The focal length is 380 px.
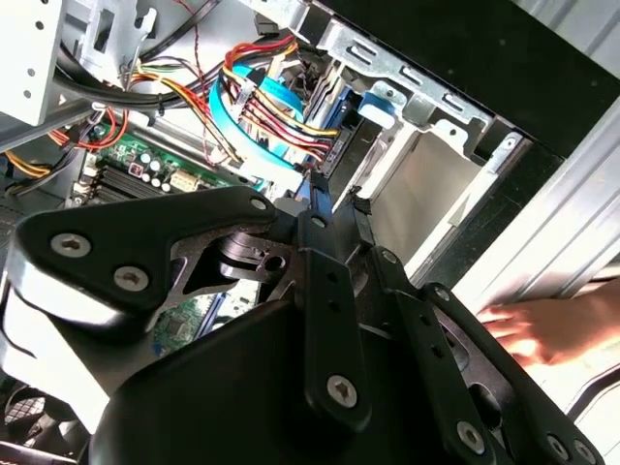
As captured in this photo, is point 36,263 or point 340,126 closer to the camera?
point 36,263

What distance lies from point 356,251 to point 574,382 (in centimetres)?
56.5

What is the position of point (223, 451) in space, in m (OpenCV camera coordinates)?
(-0.012, 0.032, 0.055)

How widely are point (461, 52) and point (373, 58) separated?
0.034m

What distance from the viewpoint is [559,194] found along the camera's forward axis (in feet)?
1.203

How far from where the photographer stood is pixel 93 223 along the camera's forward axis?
75mm

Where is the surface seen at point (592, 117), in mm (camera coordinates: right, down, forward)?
(121, -48, 162)

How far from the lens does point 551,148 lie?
0.552 ft

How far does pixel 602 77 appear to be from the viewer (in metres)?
0.154

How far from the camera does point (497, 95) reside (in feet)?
0.517

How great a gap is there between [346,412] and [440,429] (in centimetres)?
1.8

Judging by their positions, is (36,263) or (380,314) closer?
(36,263)

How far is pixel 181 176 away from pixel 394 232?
18.7cm

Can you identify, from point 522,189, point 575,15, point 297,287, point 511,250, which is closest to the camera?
point 297,287

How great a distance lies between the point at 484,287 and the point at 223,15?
0.367 meters

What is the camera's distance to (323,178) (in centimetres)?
15.7

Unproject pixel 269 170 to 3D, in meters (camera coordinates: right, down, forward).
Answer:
(-0.017, -0.026, 0.166)

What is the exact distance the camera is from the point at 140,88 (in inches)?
12.34

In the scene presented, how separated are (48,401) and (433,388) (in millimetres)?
377

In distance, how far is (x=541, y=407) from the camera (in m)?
0.089

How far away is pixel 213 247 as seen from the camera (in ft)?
0.340

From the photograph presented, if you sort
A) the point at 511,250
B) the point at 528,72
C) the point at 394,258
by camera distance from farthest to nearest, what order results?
1. the point at 511,250
2. the point at 528,72
3. the point at 394,258

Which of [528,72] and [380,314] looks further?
[528,72]
